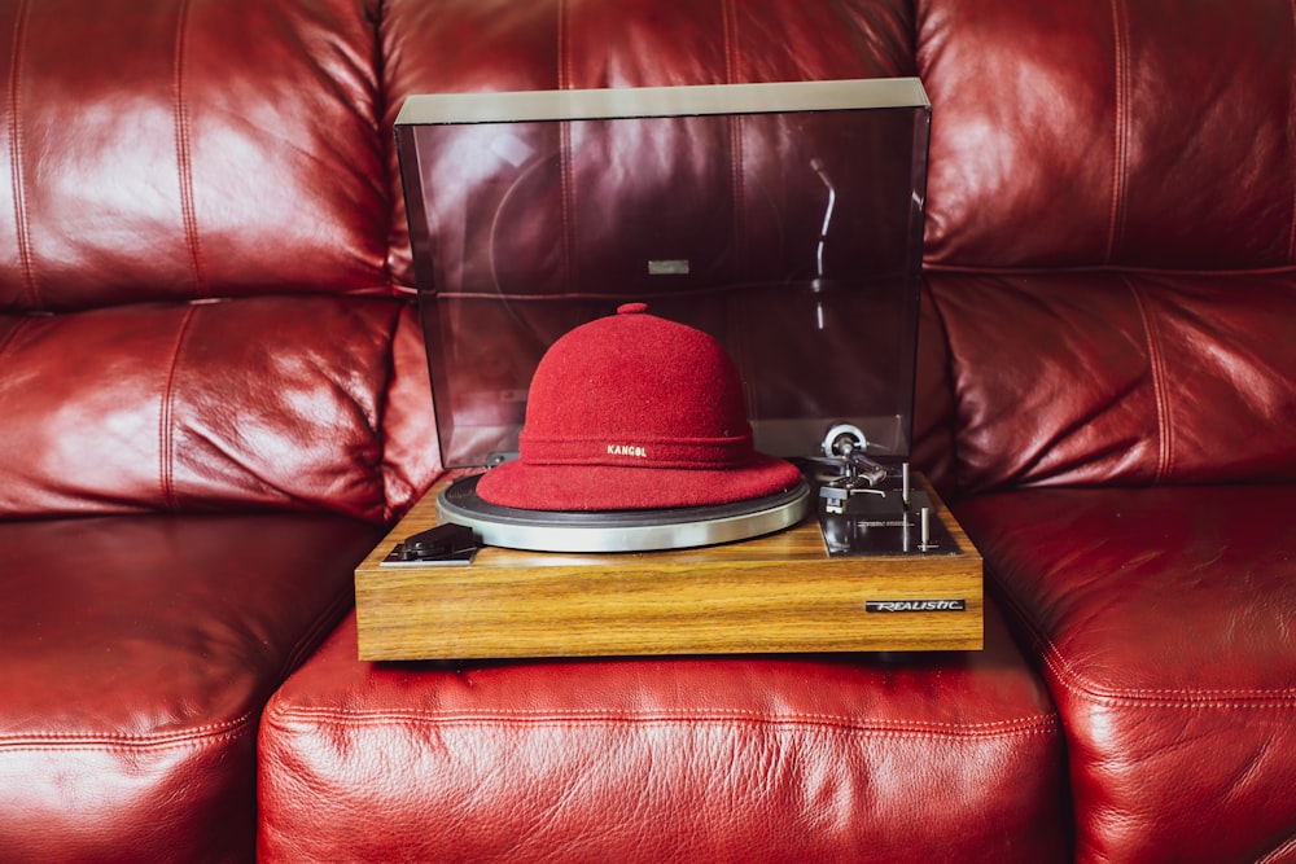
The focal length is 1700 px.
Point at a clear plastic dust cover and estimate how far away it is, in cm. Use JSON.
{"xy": [675, 245], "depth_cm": 149.9}
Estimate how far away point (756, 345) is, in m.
1.514
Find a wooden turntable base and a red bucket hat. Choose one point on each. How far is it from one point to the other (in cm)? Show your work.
Wooden turntable base: at (666, 597), depth ≈ 119.5 cm
Red bucket hat: at (635, 425), depth ≈ 126.2 cm
Offset across the image ≈ 12.4 cm
Depth offset = 126.2 - 119.5 = 6.7 cm
Distance = √(offset across the image² + depth offset²) = √(12.4² + 6.7²) = 14.1 cm
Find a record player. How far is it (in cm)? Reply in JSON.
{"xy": [723, 271], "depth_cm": 150.2}
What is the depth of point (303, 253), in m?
1.704
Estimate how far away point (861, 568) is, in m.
1.185
